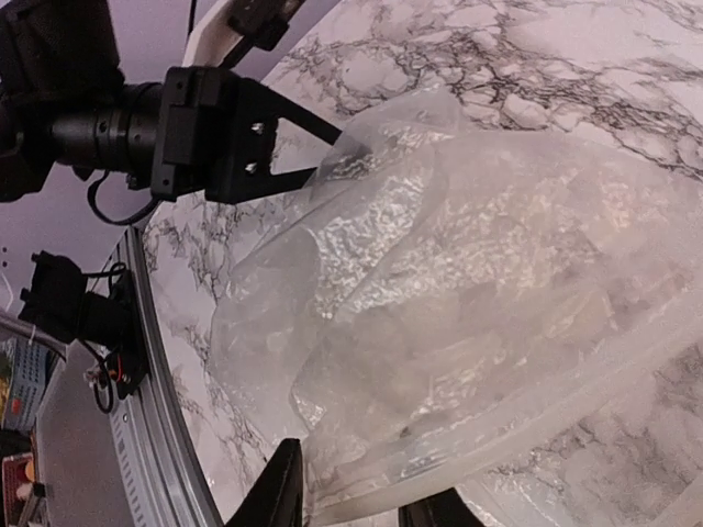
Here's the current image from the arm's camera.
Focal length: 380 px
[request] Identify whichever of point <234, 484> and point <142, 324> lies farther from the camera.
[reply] Point <142, 324> is further.
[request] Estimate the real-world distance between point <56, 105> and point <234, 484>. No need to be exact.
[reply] Roughly 29cm in a straight line.
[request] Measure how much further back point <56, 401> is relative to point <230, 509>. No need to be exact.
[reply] 31cm behind.
